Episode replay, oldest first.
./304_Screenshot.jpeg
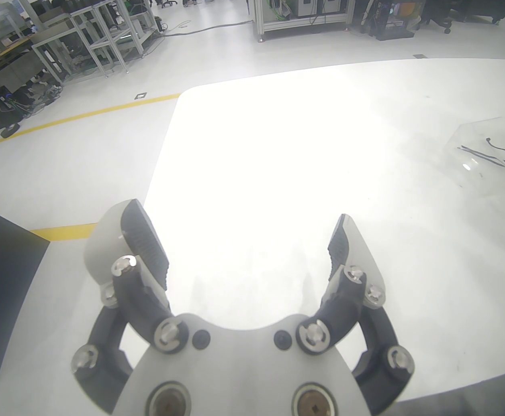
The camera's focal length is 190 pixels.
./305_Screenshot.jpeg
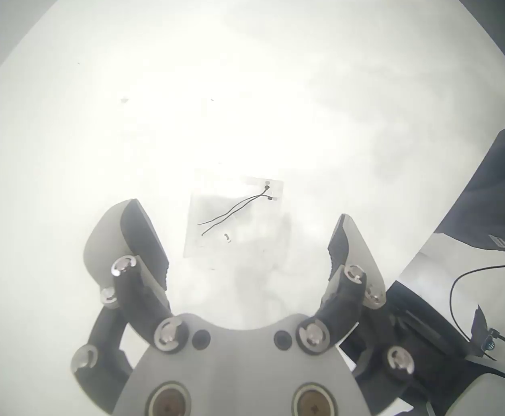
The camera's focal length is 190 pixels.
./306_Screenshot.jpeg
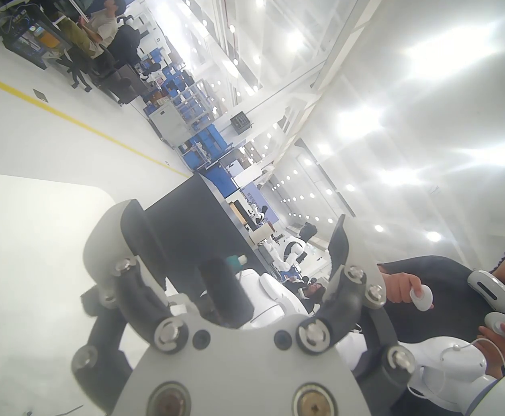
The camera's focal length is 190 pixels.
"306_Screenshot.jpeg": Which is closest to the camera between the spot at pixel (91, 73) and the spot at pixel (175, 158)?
the spot at pixel (91, 73)
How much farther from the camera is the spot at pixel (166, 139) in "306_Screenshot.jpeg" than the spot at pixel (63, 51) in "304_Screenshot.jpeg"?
7.4 feet
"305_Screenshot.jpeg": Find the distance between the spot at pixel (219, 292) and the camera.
roughly 0.8 feet
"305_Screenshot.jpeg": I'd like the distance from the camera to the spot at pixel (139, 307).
roughly 0.2 feet
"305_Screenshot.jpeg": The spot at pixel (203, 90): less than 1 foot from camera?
yes
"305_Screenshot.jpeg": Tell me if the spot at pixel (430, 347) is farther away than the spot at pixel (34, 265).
yes
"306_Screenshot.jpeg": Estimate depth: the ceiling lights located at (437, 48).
roughly 8.5 feet
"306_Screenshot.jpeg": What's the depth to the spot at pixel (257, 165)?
roughly 22.3 feet
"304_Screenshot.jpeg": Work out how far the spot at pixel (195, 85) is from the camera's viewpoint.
roughly 6.8 feet
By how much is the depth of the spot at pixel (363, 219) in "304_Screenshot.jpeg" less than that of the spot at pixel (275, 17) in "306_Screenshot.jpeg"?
12.7 feet
